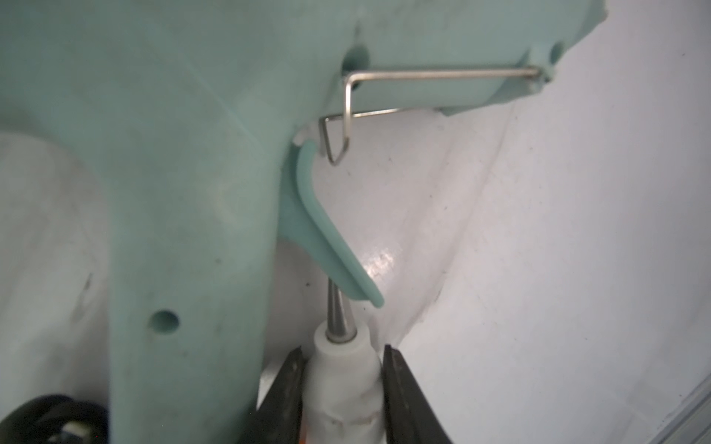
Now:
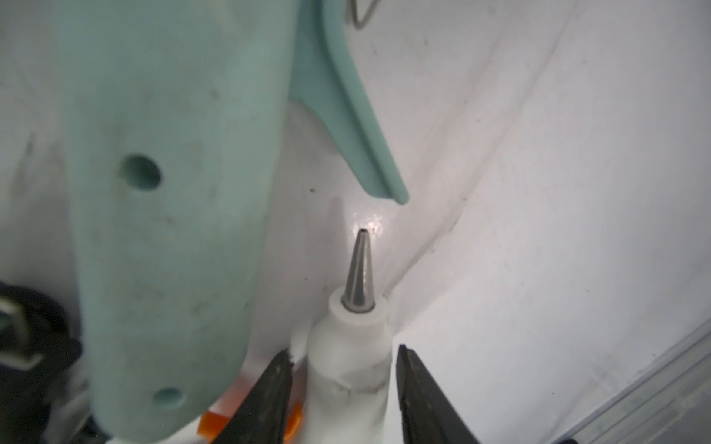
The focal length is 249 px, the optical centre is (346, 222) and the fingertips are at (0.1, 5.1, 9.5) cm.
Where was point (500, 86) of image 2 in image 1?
[459, 179]
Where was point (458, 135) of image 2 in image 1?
[429, 222]
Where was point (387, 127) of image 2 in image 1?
[366, 226]
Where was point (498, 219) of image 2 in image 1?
[479, 285]
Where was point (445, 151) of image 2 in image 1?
[419, 237]
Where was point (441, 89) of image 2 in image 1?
[408, 190]
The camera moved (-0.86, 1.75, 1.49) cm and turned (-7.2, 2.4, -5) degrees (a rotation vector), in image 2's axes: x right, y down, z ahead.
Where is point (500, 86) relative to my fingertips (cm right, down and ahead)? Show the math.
Same point in image 1: (459, 179)
Lens distortion: small
Corrected for the turn = (459, 179) rotated by (7.2, -2.4, 5) degrees = (454, 157)
Disparity in y = 157 - 86 = 71 px
Pixels from centre = 157 - 222 = -65 px
Depth = (focal length × move down - pixels from centre × move ahead) / disparity = (249 × 1.75 - (-65) × 1.49) / 71 = (435.75 - (-96.85)) / 71 = 532.6 / 71 = 7.5 cm
Right of the camera ≈ 4.7 cm
Down from the camera ≈ -3.8 cm
From the fingertips = (right, down, depth) - fingertips = (4.7, -3.8, 7.5) - (0.1, 5.1, 9.5) = (4.6, -8.9, -2.0) cm
Is that point where the fingertips would close? no
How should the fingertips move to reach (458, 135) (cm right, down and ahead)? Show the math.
Same point in image 1: (429, 222)
Lens distortion: small, but non-square pixels can throw off triangulation
Depth ≈ 8.2 cm
Right of the camera ≈ 3.7 cm
Down from the camera ≈ -2.7 cm
From the fingertips = (right, down, depth) - fingertips = (3.7, -2.7, 8.2) - (0.1, 5.1, 9.5) = (3.6, -7.8, -1.3) cm
Is that point where the fingertips would close? no
